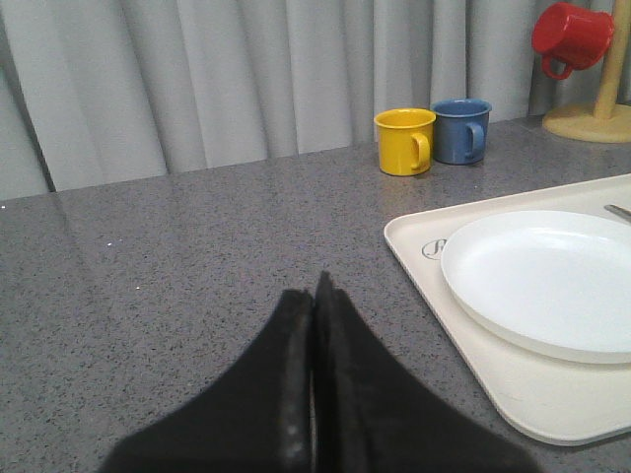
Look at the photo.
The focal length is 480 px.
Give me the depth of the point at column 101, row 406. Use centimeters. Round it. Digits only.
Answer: 33
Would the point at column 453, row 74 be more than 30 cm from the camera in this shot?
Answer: Yes
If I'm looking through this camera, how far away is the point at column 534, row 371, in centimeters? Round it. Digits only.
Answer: 32
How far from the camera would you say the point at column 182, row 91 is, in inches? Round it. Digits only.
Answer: 26
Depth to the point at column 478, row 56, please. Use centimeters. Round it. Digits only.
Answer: 73
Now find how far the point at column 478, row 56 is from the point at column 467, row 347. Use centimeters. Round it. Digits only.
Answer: 52
